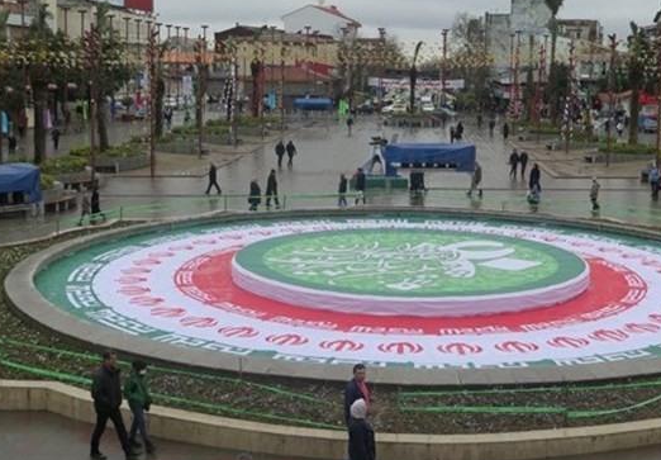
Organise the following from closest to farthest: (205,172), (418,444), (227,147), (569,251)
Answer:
(418,444)
(569,251)
(205,172)
(227,147)

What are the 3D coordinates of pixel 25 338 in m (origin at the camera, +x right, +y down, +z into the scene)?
(-5.25, 1.88, 17.07)

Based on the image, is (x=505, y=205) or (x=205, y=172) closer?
(x=505, y=205)

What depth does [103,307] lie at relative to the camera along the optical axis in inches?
789

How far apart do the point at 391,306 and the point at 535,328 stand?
2.82 m

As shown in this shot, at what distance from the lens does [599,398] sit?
13.8 m

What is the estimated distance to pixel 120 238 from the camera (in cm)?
2742

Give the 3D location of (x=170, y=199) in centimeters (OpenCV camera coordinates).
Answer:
(-621, -118, 3809)

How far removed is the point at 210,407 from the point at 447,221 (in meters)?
19.0

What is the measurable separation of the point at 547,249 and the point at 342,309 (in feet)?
26.0

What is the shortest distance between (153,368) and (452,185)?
30.2m

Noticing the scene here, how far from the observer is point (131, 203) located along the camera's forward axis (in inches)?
1469

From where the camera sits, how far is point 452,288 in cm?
2058

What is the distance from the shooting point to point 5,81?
44.4m

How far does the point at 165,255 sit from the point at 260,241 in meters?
2.47

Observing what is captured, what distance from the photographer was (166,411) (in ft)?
43.4

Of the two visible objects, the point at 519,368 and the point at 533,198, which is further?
the point at 533,198

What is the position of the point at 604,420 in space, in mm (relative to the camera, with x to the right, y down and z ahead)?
(3736, 2592, 12963)

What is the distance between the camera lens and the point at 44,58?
166 ft

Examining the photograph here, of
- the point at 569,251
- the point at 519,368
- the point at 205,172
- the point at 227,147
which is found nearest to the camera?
the point at 519,368

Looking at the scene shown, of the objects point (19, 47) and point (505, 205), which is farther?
point (19, 47)

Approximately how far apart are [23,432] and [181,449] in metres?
2.36

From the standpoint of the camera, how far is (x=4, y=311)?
62.1ft
